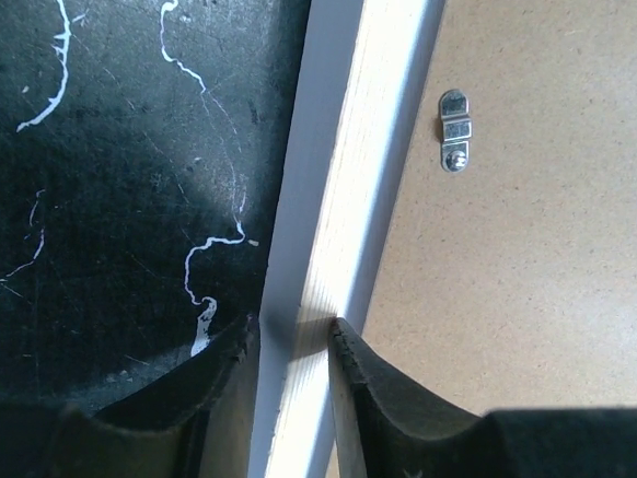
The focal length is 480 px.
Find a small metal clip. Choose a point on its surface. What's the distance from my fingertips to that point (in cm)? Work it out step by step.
Where the fingertips would meet: pixel (291, 322), depth ≈ 14.9 cm
Small metal clip: pixel (453, 103), depth ≈ 14.3 cm
Ahead = object depth - fingertip depth = 14.3 - 14.9 = -0.6 cm
Right of the fingertips ≈ 4.9 cm
Down from the fingertips ≈ -6.7 cm
Distance = sqrt(ahead^2 + right^2 + down^2) = sqrt((-0.6)^2 + 4.9^2 + (-6.7)^2) = 8.3 cm
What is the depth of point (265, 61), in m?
0.12
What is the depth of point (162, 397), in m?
0.08
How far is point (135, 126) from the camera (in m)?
0.11
